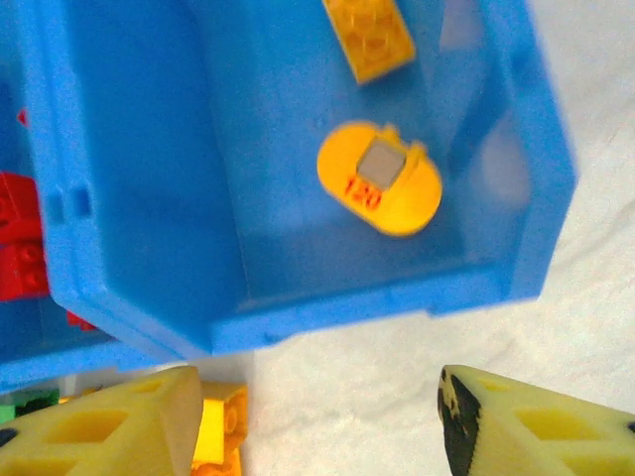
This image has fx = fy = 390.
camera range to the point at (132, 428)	63 millimeters
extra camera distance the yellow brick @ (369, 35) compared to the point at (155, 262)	54 millimeters
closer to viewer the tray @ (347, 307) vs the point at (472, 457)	The point at (472, 457)
